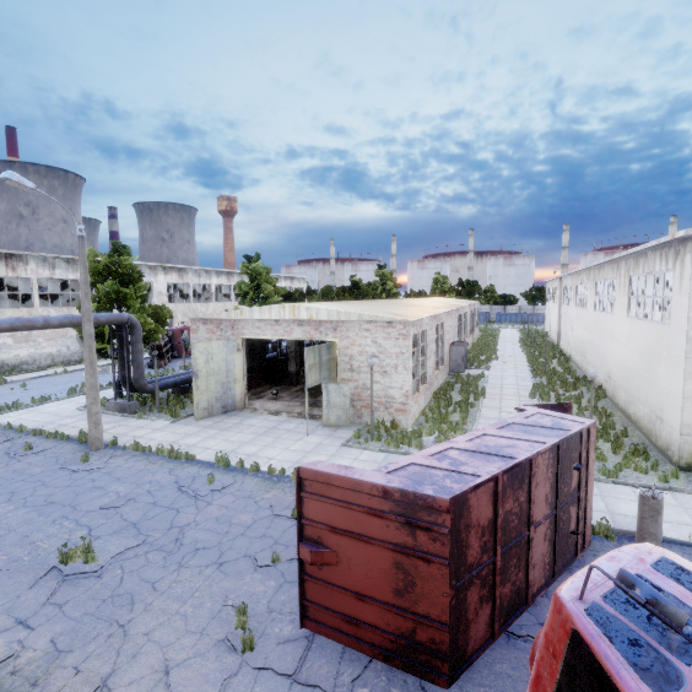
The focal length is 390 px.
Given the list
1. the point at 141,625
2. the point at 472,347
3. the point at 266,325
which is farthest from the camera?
the point at 472,347

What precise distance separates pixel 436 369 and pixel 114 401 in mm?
19067

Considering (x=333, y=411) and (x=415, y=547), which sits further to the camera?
(x=333, y=411)

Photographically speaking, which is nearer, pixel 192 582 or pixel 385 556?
pixel 385 556

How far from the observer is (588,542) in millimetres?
9428

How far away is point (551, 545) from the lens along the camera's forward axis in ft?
27.1

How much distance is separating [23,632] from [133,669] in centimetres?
255

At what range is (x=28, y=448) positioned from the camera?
53.9 feet

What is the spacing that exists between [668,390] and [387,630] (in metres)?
13.9

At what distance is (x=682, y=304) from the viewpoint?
1308 centimetres

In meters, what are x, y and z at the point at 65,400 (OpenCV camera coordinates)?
(-16.97, 3.28, 24.41)

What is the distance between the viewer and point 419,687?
6341mm

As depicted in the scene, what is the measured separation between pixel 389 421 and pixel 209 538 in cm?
998

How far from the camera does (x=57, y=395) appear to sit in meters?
24.4

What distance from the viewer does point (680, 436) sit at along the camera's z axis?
13254mm

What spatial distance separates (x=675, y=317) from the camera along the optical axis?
1365 centimetres

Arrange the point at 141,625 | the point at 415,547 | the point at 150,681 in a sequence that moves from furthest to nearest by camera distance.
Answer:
the point at 141,625 > the point at 150,681 > the point at 415,547

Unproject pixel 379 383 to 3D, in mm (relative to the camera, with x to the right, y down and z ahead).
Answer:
(1606, 1742, 18466)

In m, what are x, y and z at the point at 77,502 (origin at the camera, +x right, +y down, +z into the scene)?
(-8.09, 4.72, 12.29)

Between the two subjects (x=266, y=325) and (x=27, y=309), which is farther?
(x=27, y=309)

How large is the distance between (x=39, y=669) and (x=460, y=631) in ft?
22.9

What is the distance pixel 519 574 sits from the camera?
7481mm

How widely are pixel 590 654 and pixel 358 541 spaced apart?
3.37 meters
